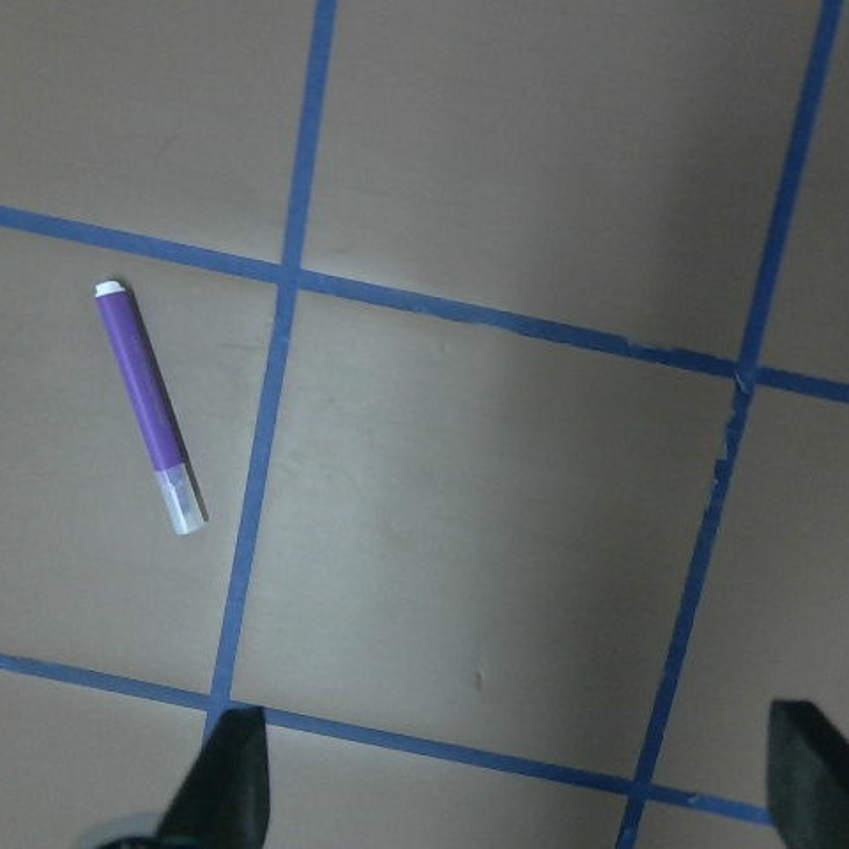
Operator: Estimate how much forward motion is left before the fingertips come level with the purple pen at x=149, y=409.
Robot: 10.5 inches.
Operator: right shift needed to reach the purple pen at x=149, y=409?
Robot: Nope.
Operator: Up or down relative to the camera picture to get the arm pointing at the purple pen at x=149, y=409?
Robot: Up.
